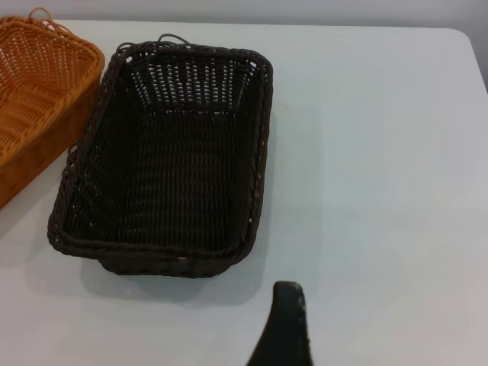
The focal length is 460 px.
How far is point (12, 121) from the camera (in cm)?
65.4
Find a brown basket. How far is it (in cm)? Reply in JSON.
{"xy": [160, 196], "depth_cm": 56.6}
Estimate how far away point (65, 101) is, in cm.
56.6
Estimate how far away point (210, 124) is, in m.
0.630
